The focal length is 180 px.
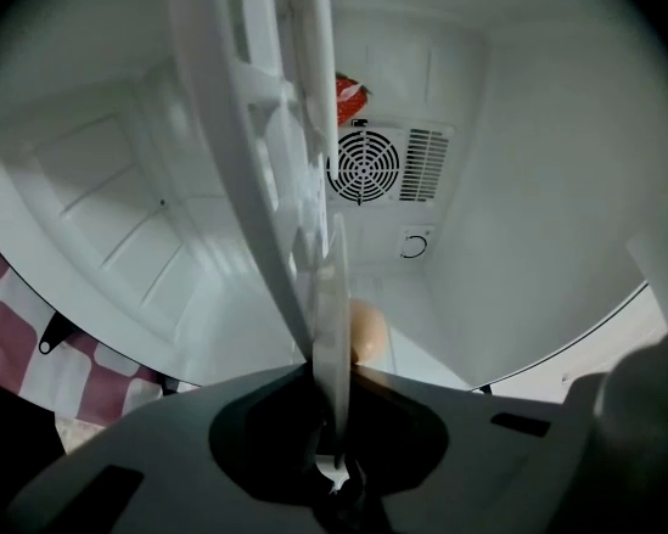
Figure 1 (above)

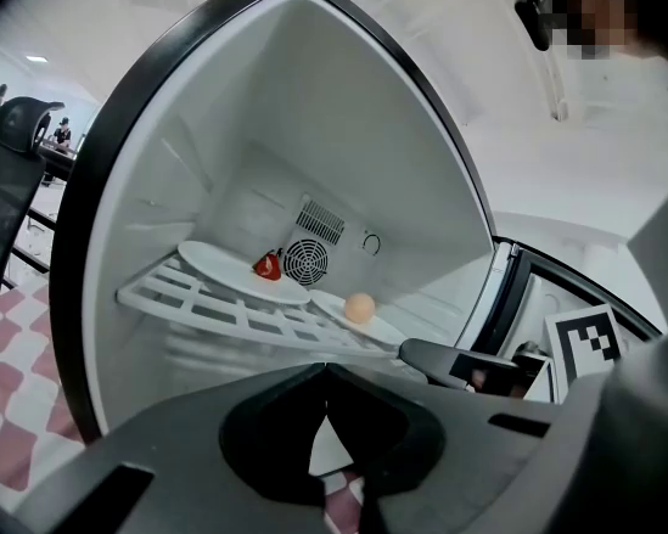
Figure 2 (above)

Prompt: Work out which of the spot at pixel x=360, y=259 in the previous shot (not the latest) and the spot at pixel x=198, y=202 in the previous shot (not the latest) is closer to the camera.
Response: The spot at pixel x=198, y=202 in the previous shot (not the latest).

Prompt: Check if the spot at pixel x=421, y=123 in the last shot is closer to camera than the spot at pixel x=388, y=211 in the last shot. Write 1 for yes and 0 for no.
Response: 1

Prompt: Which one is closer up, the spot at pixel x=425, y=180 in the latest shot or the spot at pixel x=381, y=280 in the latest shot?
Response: The spot at pixel x=425, y=180 in the latest shot.

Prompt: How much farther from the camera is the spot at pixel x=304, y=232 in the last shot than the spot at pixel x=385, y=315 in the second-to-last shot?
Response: 1.6 inches.

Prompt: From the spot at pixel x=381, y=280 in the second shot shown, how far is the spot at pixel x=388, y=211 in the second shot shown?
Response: 6.2 inches.

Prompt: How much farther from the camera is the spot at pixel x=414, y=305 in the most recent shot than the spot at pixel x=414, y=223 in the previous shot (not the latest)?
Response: 2.6 inches.

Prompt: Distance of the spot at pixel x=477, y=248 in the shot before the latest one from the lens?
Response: 7.2 inches.

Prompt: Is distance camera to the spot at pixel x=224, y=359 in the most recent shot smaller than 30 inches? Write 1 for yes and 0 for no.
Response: 1

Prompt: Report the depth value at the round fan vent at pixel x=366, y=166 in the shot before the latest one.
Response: 7.3 inches.

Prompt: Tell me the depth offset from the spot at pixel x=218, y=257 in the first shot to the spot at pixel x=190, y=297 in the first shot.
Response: -1.9 inches.

